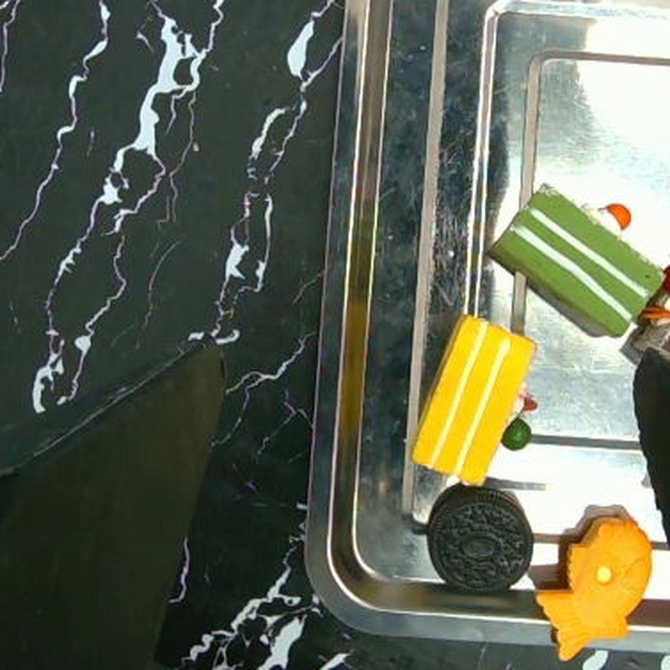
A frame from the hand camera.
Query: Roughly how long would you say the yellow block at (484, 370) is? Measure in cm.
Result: 6.2
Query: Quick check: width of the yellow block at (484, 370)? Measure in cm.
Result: 3.2
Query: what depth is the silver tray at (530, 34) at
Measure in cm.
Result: 31.3
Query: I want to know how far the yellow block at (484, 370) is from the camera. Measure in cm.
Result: 27.9
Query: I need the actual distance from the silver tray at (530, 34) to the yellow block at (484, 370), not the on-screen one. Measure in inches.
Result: 6.0
